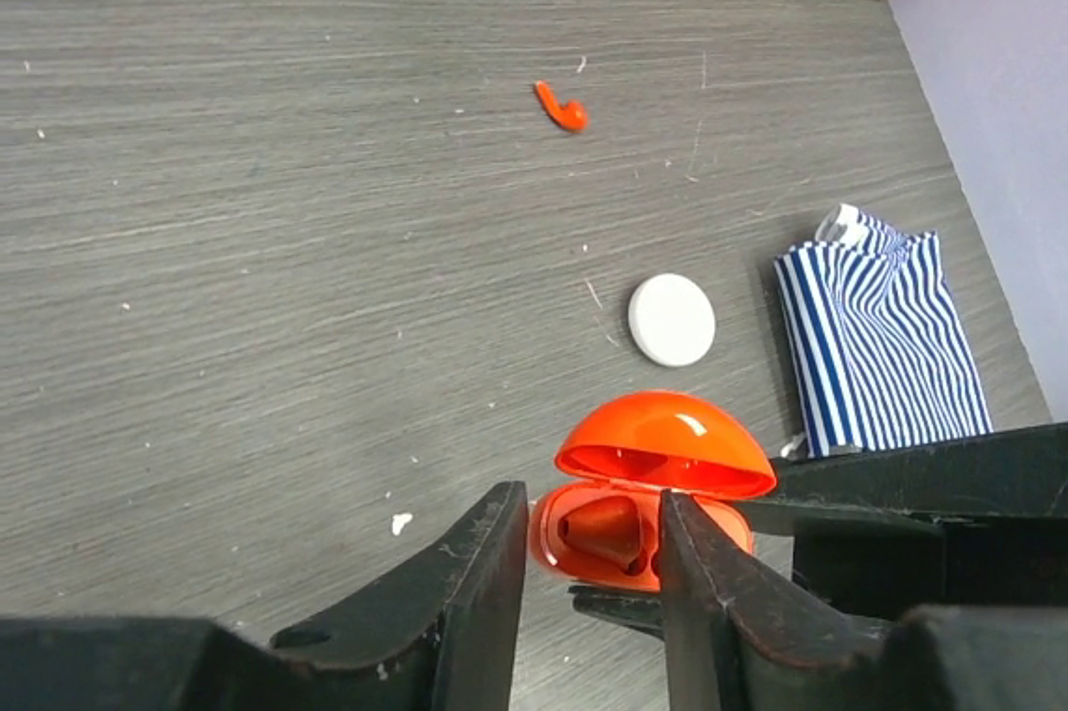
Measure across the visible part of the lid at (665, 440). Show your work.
Physical size ≈ 4.0 cm
Edge pixels: (576, 426), (766, 456)
Apparent size = sqrt((766 - 576)^2 + (456 - 426)^2) = 192 px
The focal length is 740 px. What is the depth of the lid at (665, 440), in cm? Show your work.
Depth = focal length * physical size / apparent size = 740 * 4.0 / 192 = 15.4 cm
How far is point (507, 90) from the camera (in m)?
0.377
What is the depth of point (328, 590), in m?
0.284
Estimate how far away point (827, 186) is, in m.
0.494
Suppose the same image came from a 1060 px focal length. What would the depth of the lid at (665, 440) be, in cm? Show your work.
Depth = focal length * physical size / apparent size = 1060 * 4.0 / 192 = 22.1 cm
